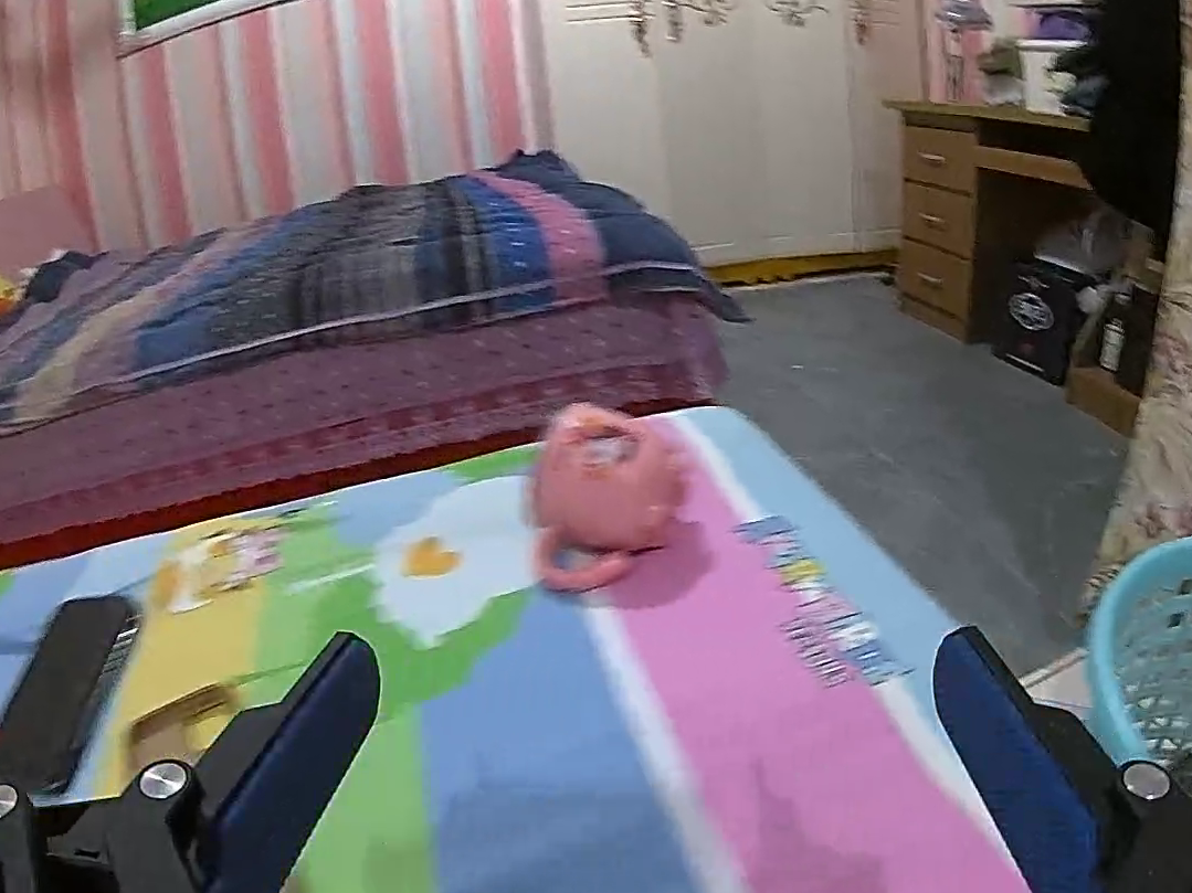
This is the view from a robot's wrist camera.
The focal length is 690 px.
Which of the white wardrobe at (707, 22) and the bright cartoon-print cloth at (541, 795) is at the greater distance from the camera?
white wardrobe
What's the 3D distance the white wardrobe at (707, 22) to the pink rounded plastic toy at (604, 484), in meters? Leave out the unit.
2.405
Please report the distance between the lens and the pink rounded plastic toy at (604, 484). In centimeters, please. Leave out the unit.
35.6
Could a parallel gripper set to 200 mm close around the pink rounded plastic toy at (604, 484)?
yep
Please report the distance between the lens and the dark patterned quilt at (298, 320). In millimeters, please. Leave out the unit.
994
